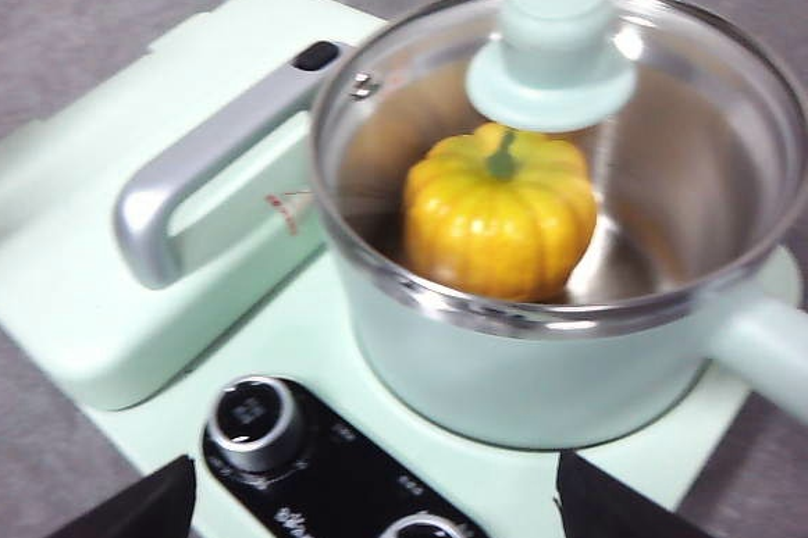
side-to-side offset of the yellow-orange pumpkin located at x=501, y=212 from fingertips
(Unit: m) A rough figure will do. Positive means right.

+0.05

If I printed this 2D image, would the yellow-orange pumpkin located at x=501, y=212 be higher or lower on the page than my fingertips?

higher

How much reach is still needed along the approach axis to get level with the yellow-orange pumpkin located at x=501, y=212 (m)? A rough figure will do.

0.14

